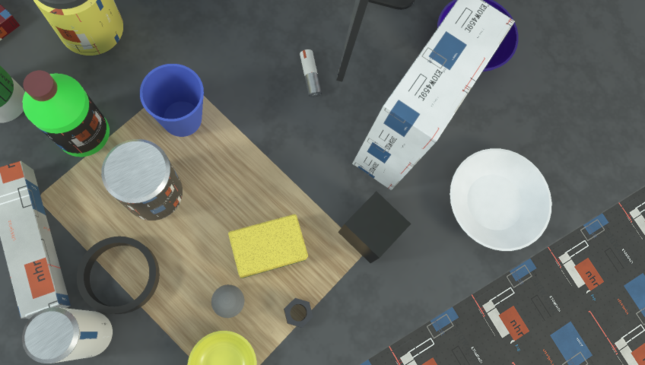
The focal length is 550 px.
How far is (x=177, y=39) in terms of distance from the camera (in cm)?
77.4

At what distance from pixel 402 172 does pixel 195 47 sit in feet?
1.12

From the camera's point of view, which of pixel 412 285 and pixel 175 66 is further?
pixel 412 285

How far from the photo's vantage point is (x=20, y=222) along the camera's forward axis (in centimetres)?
65.0

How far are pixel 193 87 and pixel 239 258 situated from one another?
0.736ft

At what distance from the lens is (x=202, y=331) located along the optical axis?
677 millimetres

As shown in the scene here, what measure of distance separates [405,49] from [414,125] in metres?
0.29

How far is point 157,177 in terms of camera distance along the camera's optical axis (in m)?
0.61

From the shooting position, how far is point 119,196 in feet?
1.97

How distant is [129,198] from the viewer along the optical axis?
600 mm

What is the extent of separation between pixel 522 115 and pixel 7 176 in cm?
68.8

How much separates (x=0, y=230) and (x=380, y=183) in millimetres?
471

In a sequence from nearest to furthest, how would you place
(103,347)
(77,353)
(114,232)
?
1. (77,353)
2. (103,347)
3. (114,232)

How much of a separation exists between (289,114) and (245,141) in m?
0.07

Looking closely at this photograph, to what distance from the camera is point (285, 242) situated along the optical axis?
2.247 ft

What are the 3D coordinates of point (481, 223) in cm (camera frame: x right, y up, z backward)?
(21.4, -5.6, -74.6)

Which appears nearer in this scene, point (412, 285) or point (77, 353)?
point (77, 353)

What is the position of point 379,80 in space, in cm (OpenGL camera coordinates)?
(8.2, 14.6, -79.0)

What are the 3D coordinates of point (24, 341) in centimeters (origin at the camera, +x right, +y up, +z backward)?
(-28.7, -15.3, -53.1)

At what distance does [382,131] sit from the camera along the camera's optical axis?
608 mm

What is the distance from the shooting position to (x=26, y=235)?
2.121ft

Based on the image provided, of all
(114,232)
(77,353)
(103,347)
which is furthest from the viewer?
(114,232)

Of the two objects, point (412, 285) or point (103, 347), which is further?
point (412, 285)
